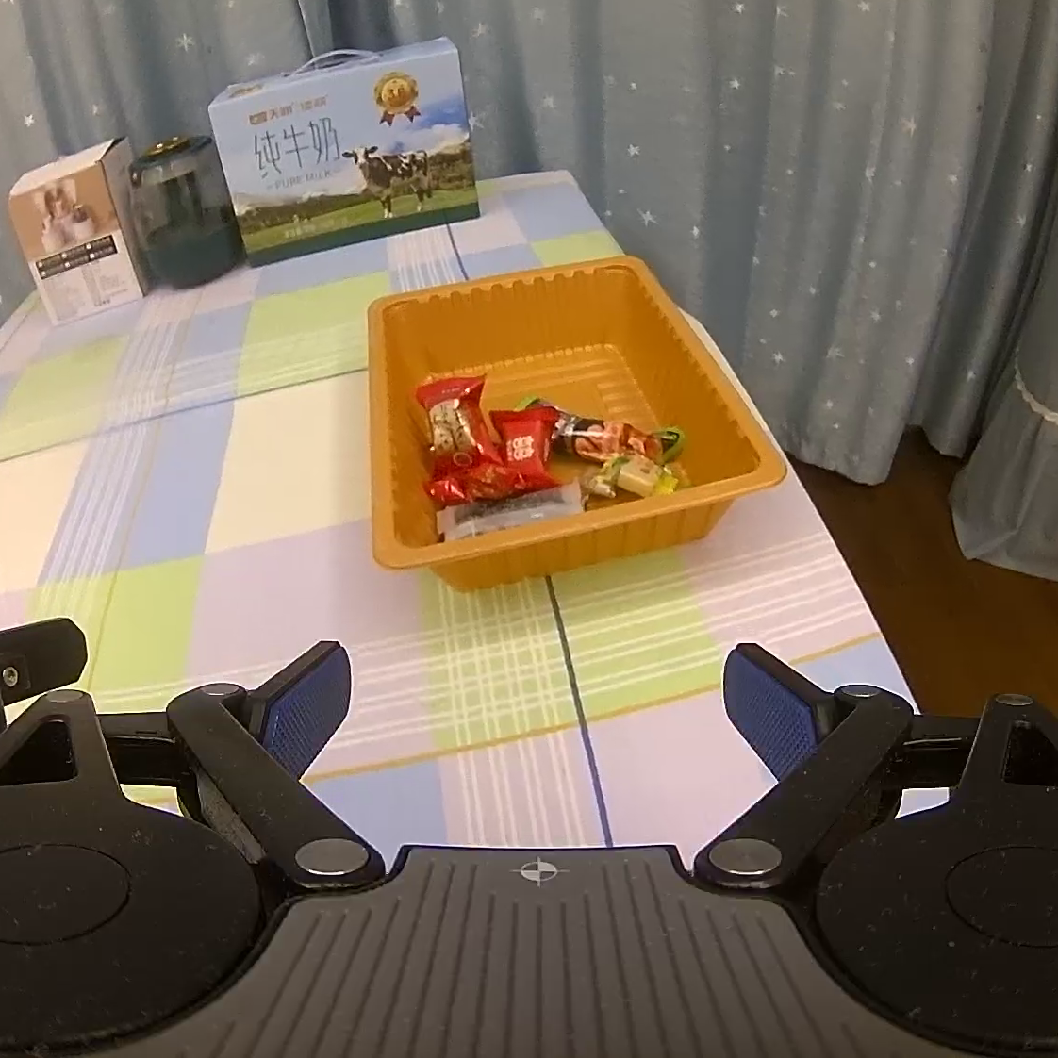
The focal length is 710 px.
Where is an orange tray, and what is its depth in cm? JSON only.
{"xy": [588, 336], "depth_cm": 55.6}
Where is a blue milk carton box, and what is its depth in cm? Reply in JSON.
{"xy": [342, 149], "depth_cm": 68.2}
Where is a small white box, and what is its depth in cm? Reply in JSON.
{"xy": [70, 208], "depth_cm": 62.8}
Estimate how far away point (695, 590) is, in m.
0.38
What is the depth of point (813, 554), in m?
0.39
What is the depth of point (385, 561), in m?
0.33
